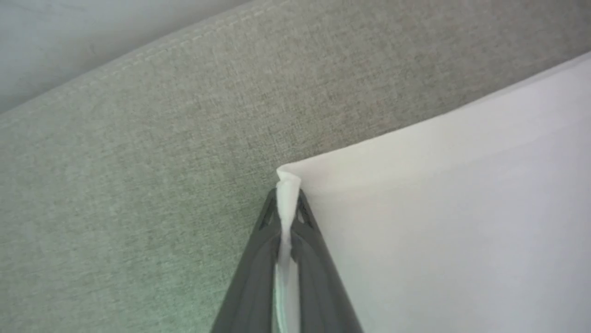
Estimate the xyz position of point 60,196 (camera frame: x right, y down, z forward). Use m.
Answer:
(-0.122, 0.019, 0.113)

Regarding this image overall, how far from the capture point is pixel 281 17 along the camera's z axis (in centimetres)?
10.8

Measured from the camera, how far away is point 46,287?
110 mm

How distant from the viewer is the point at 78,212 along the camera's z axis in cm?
11.1

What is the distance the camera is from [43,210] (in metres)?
0.114

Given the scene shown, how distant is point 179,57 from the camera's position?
0.357 ft

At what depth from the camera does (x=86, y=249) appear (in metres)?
0.110

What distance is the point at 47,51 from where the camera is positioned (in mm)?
176

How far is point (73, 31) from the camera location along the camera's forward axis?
0.167m

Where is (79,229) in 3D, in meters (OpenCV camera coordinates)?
(-0.109, 0.035, 0.111)

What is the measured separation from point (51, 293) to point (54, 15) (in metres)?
0.189

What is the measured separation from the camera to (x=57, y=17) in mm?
157

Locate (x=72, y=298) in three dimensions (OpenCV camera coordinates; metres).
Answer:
(-0.111, 0.069, 0.107)
